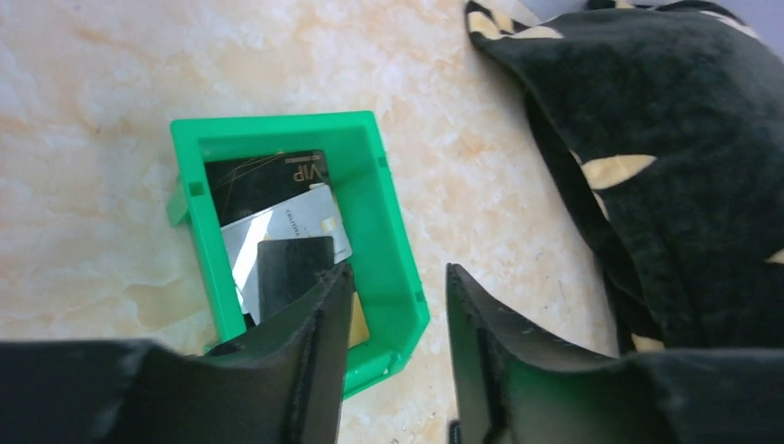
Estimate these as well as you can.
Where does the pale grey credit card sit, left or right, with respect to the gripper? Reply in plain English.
I'm going with left.
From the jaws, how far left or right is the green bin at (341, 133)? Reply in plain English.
Should be 3.6 cm left.
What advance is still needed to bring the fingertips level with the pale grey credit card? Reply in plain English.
The pale grey credit card: 9.2 cm.
